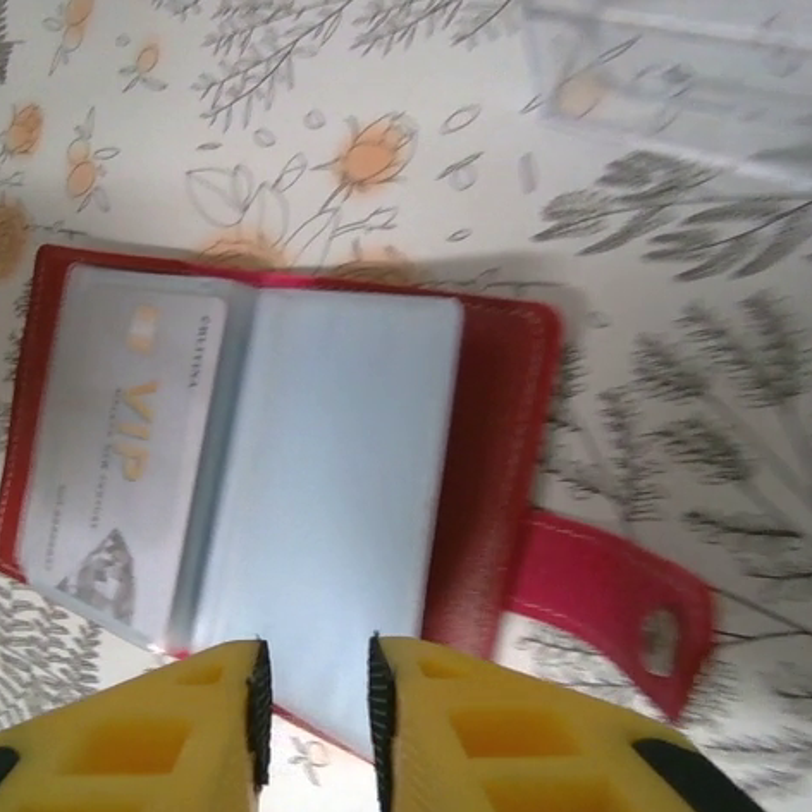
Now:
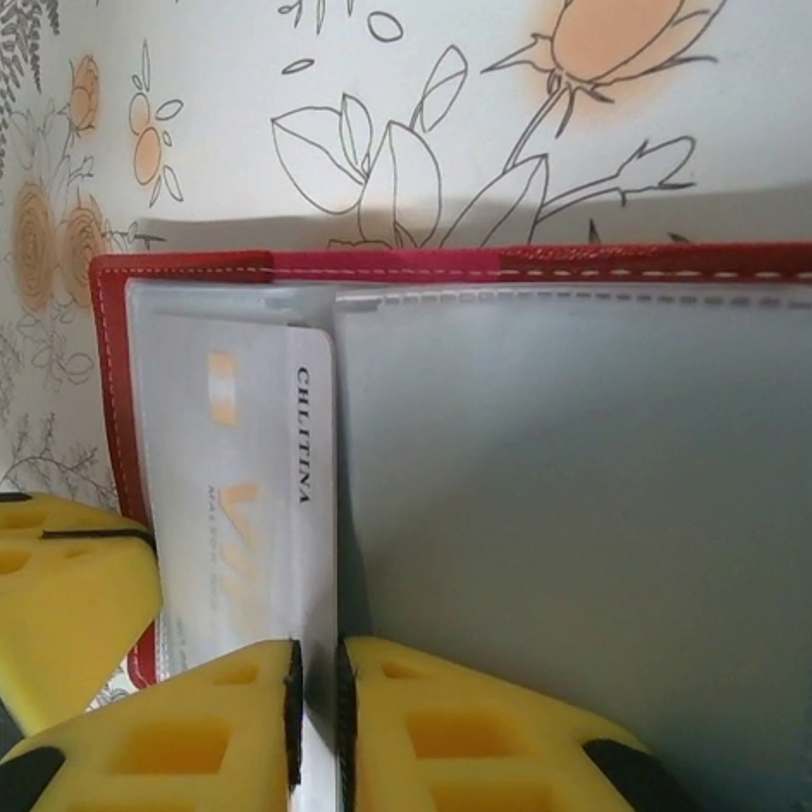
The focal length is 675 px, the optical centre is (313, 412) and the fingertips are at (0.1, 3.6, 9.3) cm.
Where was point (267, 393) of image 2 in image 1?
[179, 328]
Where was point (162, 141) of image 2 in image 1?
[97, 172]
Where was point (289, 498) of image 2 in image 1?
[182, 387]
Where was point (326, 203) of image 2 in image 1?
[220, 220]
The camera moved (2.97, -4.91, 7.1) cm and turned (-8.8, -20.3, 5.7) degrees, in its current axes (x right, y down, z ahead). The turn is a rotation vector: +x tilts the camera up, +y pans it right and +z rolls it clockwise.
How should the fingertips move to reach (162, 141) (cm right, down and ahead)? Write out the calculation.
Same point in image 1: (97, 172)
Lens distortion: small
Without the rotation = (97, 172) rotated by (8.8, 20.3, -5.7) degrees = (309, 76)
Disparity in x = 309 - 162 = 147 px
Pixels from centre = 309 - 313 = -4 px
Depth = (focal length * move right - pixels from centre * move ahead) / disparity = (675 * 2.97 - (-4) * 7.1) / 147 = (2004.75 - (-28.4)) / 147 = 2033.15 / 147 = 13.8 cm
Right of the camera = (x - centre x) * depth / focal length = (162 - 313) * 13.8 / 675 = -3.1 cm
Down from the camera = (y - centre y) * depth / focal length = (141 - 412) * 13.8 / 675 = -5.5 cm
Offset = (right, down, depth) - fingertips = (-3.1, -5.5, 13.8) - (0.1, 3.6, 9.3) = (-3.2, -9.1, 4.5) cm
Would the fingertips close on that exact spot? no
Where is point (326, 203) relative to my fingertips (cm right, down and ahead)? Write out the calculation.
Same point in image 1: (220, 220)
Lens distortion: small
Without the rotation = (220, 220) rotated by (8.8, 20.3, -5.7) degrees = (438, 97)
Disparity in x = 438 - 326 = 112 px
Pixels from centre = 438 - 313 = 125 px
Depth = (focal length * move right - pixels from centre * move ahead) / disparity = (675 * 2.97 - 125 * 7.1) / 112 = (2004.75 - 887.5) / 112 = 1117.25 / 112 = 10.0 cm
Right of the camera = (x - centre x) * depth / focal length = (326 - 313) * 10.0 / 675 = 0.2 cm
Down from the camera = (y - centre y) * depth / focal length = (203 - 412) * 10.0 / 675 = -3.1 cm
Offset = (right, down, depth) - fingertips = (0.2, -3.1, 10.0) - (0.1, 3.6, 9.3) = (0.1, -6.7, 0.7) cm
Would the fingertips close on that exact spot? no
